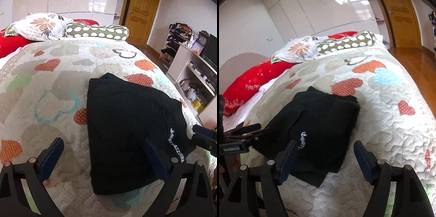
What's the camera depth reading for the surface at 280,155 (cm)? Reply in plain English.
The depth of the surface at 280,155 is 7.9 cm.
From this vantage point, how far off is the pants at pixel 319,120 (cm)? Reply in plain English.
The pants at pixel 319,120 sits 17.0 cm from the camera.
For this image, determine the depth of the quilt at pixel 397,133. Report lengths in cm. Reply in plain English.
The range from the camera to the quilt at pixel 397,133 is 14.0 cm.
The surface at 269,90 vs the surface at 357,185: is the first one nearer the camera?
No.
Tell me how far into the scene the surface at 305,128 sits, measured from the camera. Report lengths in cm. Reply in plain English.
Relative to the camera, the surface at 305,128 sits at a depth of 16.9 cm.
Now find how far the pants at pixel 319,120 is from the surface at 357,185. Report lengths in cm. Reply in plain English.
Measured in 3D, the distance from the surface at 357,185 to the pants at pixel 319,120 is 11.9 cm.
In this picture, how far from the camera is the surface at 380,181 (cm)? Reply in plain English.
The distance between the lens and the surface at 380,181 is 4.9 cm.
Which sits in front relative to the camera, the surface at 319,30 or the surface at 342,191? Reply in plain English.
In this photo, of the surface at 319,30 and the surface at 342,191, the one closer to the camera is the surface at 342,191.
